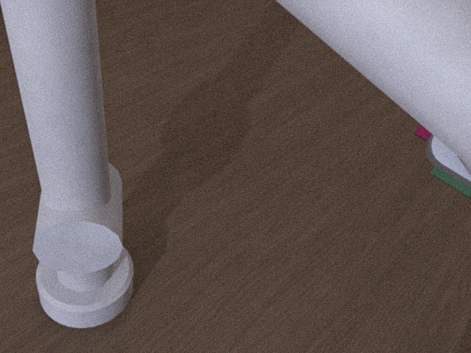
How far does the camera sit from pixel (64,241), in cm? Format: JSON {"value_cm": 37.9}
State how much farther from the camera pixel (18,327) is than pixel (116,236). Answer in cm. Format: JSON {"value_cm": 6.6}
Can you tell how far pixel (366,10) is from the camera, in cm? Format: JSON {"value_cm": 18.3}
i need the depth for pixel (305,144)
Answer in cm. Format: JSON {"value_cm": 70.3}
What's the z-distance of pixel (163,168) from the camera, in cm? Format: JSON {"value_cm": 62.5}
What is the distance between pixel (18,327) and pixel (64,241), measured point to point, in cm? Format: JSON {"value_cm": 13.0}
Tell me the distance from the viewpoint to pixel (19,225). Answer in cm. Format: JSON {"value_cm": 53.0}
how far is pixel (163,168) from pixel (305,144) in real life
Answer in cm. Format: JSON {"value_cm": 20.7}
